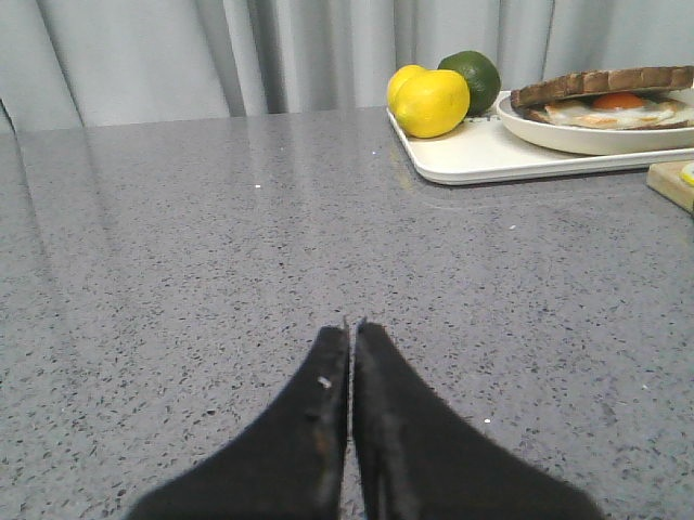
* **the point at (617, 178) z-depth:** 40.3 centimetres
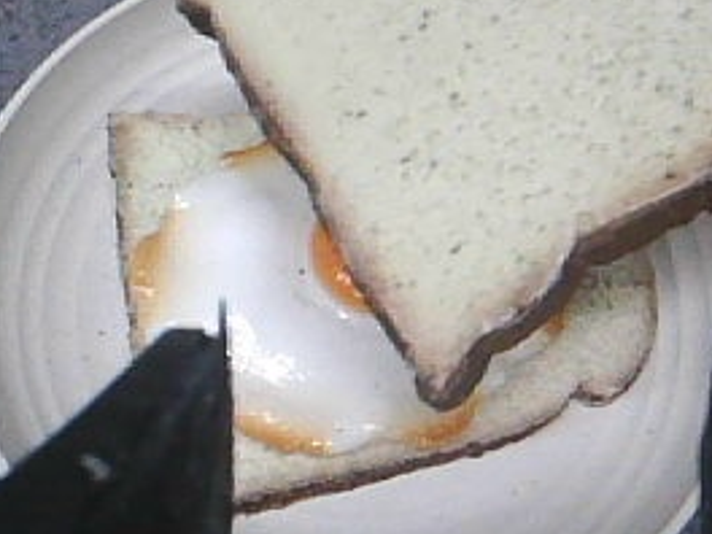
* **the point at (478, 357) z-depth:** 24.7 centimetres
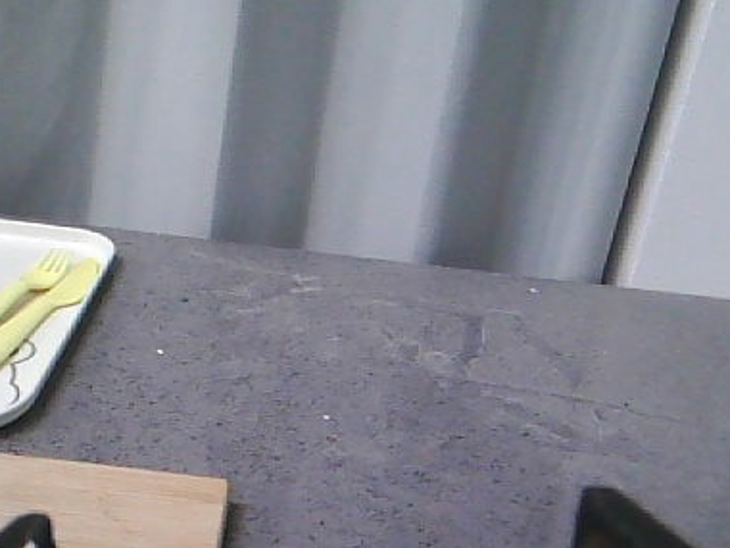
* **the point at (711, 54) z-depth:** 70.4 centimetres
